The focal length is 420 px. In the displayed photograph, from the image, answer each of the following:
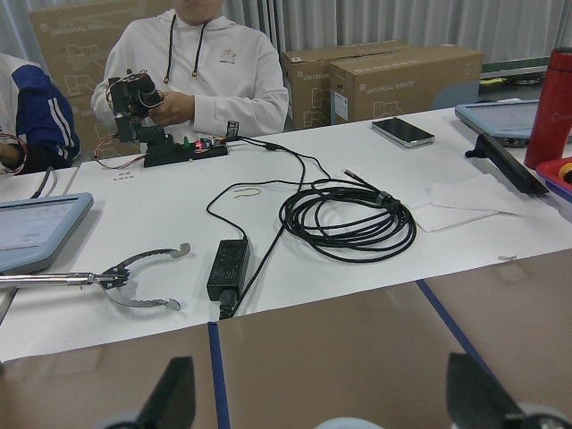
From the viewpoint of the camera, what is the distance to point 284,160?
94.5 cm

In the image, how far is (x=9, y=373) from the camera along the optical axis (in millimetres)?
408

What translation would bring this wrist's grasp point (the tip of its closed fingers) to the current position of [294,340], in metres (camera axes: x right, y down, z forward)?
(-0.005, 0.070, 0.259)

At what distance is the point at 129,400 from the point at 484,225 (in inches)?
22.80

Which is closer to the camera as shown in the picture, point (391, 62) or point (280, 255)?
point (280, 255)

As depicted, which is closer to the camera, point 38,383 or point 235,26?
point 38,383

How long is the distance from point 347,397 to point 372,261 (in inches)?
11.37

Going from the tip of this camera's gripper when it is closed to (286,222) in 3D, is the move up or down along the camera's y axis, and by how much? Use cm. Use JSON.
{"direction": "up", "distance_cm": 4.3}

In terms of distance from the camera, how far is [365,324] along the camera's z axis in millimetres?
430

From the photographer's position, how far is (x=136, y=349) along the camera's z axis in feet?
1.392

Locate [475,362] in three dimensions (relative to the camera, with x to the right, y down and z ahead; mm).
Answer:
(61, 49, 136)

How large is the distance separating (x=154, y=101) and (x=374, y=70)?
179.5 cm

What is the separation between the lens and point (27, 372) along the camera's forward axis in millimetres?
410

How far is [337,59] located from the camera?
278.8 cm

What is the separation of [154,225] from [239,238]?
0.170 metres

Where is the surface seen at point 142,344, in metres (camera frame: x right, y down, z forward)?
(-0.150, 0.134, 0.429)

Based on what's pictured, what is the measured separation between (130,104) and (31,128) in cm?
39.7

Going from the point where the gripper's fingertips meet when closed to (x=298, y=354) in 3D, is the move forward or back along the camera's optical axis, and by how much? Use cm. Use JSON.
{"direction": "forward", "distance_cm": 24.5}

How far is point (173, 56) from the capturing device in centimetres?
123.9

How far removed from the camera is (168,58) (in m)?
1.237

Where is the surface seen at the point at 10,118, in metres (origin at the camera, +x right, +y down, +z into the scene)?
(-0.779, -0.270, 1.160)

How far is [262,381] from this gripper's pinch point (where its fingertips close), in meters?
0.246

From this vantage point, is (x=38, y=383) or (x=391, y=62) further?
(x=391, y=62)

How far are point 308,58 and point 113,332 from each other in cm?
264.3

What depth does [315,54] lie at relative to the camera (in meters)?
2.953

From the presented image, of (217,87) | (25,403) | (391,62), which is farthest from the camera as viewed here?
(391,62)

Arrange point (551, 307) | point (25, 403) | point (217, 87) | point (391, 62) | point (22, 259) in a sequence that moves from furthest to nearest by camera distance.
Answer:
point (391, 62) → point (217, 87) → point (22, 259) → point (551, 307) → point (25, 403)
